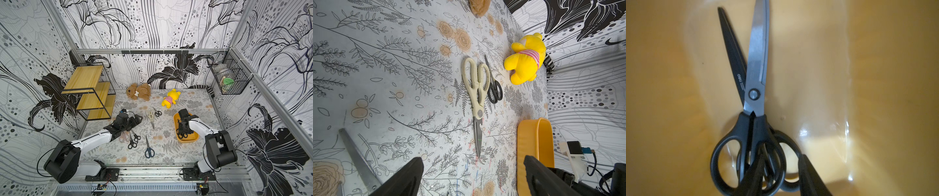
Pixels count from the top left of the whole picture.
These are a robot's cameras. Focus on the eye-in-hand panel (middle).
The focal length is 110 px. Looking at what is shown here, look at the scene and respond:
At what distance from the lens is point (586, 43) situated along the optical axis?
50.6 centimetres

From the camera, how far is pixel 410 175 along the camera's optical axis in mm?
80

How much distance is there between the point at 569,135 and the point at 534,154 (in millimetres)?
475

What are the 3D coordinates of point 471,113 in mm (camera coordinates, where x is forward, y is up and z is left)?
(232, -29, 0)

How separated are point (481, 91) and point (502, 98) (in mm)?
100

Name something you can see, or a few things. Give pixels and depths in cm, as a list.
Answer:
- cream kitchen shears (476, 91): 23.2 cm
- toothed steel strip (356, 156): 11.6 cm

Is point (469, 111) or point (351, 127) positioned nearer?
point (351, 127)

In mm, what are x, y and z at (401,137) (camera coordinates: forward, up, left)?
(145, -48, 92)

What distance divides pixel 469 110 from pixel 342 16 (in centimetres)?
20.4

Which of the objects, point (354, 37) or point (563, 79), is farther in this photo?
point (563, 79)

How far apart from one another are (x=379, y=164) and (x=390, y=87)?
8.6 cm

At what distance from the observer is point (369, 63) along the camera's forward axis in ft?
0.426

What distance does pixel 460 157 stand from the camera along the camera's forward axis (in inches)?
8.07

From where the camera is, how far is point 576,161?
11.15 inches

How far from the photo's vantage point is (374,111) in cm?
13.0

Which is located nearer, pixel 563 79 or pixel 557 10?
pixel 557 10

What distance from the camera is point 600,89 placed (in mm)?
549

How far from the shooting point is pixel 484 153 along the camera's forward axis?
24.8 centimetres
